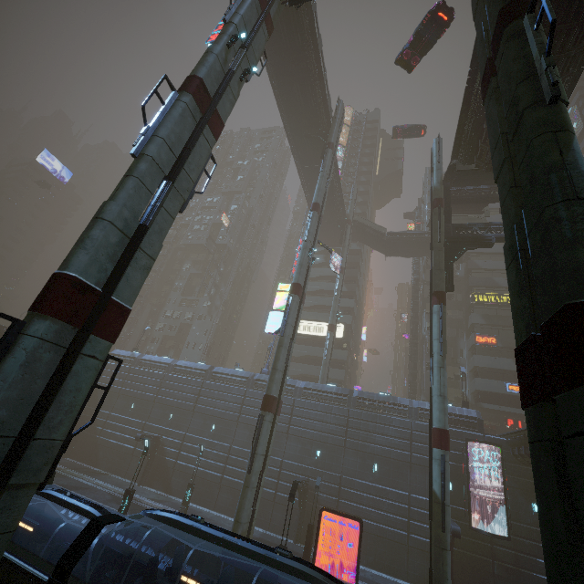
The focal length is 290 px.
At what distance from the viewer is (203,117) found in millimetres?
11438

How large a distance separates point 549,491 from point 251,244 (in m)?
72.8

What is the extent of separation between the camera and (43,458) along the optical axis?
6.84m

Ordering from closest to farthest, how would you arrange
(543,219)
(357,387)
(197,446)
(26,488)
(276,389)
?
(543,219)
(26,488)
(276,389)
(197,446)
(357,387)

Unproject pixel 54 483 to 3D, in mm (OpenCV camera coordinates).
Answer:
(-21115, 16981, 25938)

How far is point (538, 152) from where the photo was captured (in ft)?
17.5

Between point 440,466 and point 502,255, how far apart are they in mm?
39903

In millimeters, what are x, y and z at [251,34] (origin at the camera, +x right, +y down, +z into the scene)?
(-2006, -12732, 14422)

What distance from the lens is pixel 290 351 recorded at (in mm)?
22938

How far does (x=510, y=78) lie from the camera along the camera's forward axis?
681 centimetres

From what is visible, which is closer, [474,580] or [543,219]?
[543,219]

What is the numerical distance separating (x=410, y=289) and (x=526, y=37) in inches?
2682

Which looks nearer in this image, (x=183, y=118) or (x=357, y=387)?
(x=183, y=118)

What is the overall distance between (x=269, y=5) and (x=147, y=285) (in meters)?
59.7

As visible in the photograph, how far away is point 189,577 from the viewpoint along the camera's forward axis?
708cm

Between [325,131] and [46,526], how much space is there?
38741 millimetres

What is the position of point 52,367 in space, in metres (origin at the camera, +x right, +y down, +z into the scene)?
(-5.67, 1.78, 6.91)

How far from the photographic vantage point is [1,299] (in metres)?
79.3

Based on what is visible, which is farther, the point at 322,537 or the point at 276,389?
the point at 322,537

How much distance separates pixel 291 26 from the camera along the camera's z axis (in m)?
27.1

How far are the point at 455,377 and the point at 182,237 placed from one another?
62921mm

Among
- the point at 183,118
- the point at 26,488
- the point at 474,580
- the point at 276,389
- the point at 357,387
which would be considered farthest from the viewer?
the point at 357,387

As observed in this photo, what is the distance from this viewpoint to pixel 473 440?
25438 mm
